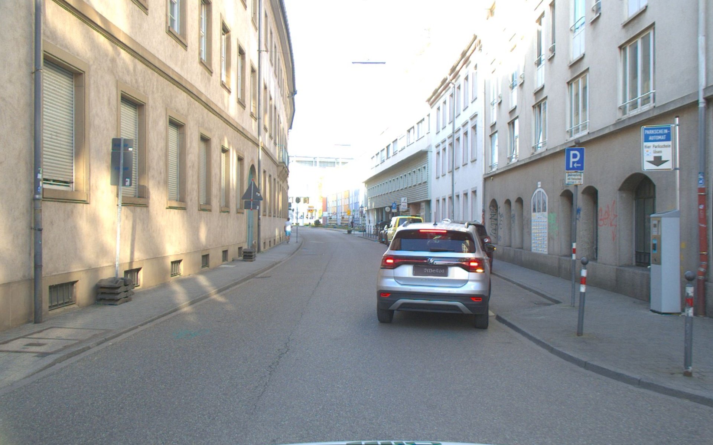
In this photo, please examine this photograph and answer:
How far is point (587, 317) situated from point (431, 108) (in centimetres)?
3542

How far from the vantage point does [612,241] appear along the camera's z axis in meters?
13.6

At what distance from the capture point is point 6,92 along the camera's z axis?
8417 millimetres

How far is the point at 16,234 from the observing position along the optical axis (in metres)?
8.63

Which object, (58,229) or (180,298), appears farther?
(180,298)

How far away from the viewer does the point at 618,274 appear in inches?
521

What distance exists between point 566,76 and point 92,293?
13.2 metres

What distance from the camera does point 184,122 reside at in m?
16.5

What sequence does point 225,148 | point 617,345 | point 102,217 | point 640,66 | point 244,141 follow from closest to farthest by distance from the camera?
point 617,345, point 102,217, point 640,66, point 225,148, point 244,141

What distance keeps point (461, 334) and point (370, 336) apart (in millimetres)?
1306

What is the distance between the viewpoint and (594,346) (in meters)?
7.49

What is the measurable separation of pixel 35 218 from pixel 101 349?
2.93 meters

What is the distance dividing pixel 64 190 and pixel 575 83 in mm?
12852

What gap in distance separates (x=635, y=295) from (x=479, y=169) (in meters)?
17.1

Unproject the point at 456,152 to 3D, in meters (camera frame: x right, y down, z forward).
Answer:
(5.49, -3.68, 34.90)

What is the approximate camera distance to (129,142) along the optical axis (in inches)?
451

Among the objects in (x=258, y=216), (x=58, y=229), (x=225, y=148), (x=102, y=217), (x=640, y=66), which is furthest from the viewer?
(x=258, y=216)

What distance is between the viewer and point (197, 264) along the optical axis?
17664mm

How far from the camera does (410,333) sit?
833 centimetres

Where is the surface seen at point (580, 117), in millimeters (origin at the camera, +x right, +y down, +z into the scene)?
(5739, -2547, 15759)

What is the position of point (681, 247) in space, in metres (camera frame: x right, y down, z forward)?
(5.66, 0.49, 10.62)

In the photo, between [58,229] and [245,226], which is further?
[245,226]

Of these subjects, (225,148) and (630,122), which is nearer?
(630,122)
